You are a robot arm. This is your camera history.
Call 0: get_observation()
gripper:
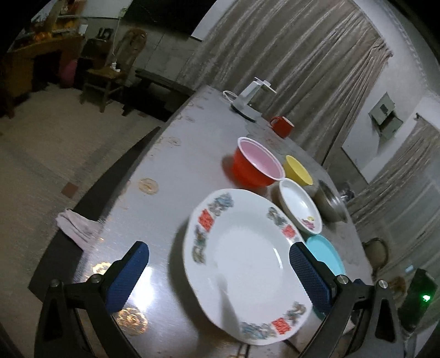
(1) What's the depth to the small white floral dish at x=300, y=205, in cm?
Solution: roughly 39.1 cm
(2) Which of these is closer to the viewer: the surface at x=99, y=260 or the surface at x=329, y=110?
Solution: the surface at x=99, y=260
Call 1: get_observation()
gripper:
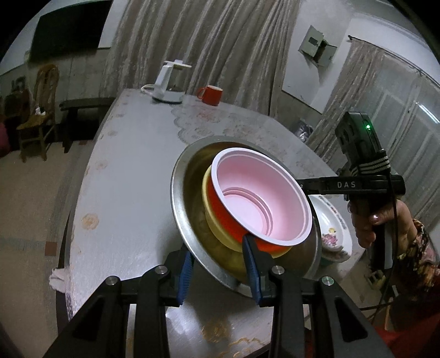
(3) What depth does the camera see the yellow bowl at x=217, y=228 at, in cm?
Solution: roughly 12.2 cm
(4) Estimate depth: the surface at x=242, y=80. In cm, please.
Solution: roughly 168.4 cm
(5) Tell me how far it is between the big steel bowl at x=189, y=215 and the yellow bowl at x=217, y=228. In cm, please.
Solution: roughly 2.2 cm
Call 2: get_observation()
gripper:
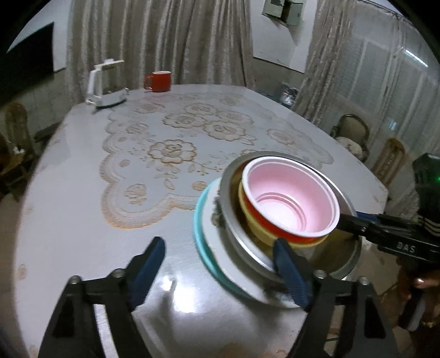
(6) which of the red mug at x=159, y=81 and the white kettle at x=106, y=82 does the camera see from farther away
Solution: the red mug
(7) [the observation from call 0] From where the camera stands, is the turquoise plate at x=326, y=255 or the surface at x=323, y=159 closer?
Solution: the turquoise plate at x=326, y=255
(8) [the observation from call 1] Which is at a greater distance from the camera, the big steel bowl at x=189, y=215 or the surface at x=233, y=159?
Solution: the surface at x=233, y=159
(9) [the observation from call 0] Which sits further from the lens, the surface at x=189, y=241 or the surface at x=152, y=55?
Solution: the surface at x=152, y=55
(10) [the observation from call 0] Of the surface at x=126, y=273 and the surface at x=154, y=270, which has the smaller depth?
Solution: the surface at x=126, y=273
